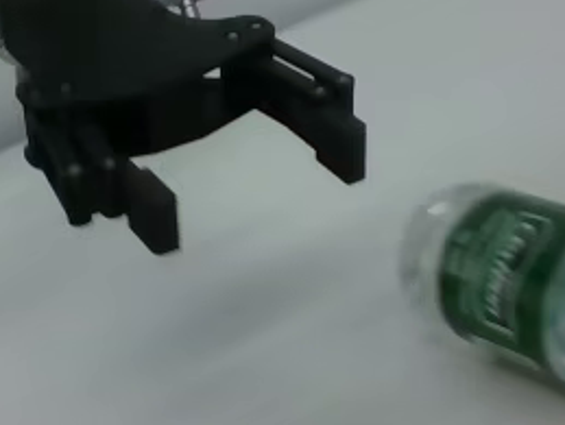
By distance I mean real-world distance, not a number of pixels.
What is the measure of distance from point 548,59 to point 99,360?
1.028 ft

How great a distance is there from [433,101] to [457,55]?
60mm

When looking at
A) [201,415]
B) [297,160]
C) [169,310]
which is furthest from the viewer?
[297,160]

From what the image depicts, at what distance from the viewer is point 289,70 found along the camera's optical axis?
435mm

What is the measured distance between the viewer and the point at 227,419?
1.744 ft

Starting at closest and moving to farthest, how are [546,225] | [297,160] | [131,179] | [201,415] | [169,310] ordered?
[131,179], [546,225], [201,415], [169,310], [297,160]

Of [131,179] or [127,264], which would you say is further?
[127,264]

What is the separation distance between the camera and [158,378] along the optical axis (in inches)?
22.64

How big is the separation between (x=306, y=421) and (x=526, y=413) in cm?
8.5

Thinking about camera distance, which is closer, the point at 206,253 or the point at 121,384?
the point at 121,384

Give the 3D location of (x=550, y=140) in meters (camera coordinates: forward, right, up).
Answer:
(0.659, 0.132, 0.036)

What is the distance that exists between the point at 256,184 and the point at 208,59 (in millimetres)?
300

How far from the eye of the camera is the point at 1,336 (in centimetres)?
65.7

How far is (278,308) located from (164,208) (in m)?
0.209

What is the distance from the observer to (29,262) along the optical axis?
0.722m

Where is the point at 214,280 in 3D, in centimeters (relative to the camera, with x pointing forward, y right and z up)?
(63.9, -3.3, -3.3)

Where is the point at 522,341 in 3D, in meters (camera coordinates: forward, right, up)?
(0.461, 0.082, -0.044)

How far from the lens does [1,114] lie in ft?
3.000

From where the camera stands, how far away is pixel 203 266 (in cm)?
65.4

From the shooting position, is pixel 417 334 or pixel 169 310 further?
pixel 169 310

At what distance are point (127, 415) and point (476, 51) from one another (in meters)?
0.348

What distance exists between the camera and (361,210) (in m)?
0.656

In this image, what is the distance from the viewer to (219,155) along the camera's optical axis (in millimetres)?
771
